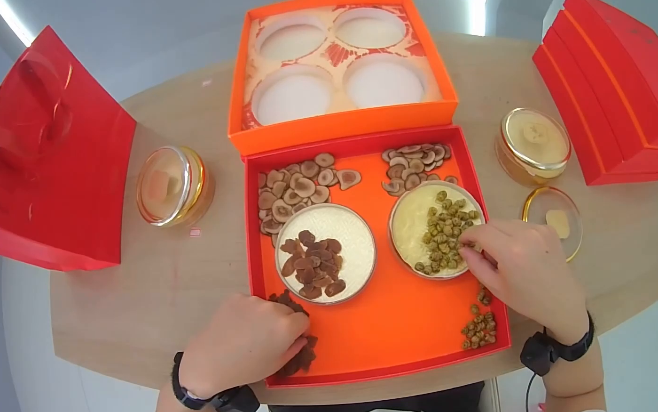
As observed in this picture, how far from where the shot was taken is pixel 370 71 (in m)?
0.392

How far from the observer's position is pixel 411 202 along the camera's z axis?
1.088ft

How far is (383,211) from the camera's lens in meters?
0.367

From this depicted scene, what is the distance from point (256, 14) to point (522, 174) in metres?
0.511

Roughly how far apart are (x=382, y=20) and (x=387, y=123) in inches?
9.62

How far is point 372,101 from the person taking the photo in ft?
1.291

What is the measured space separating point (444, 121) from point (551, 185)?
207mm

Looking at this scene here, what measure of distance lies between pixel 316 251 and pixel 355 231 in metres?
0.051

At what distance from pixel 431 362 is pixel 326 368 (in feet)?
0.420

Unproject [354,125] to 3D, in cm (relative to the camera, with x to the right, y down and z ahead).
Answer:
(3.1, -9.9, 34.7)

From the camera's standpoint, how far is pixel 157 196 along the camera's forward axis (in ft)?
1.223

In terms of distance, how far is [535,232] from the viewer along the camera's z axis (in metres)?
0.215

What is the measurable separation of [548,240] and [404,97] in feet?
0.897

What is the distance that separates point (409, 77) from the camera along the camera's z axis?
384 millimetres

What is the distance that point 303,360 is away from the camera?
0.325 m

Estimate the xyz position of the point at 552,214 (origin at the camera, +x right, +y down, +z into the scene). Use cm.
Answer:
(31.4, 1.0, 32.2)

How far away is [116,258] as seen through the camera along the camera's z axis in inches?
15.93

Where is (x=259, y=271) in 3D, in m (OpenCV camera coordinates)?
(-0.093, 0.085, 0.372)
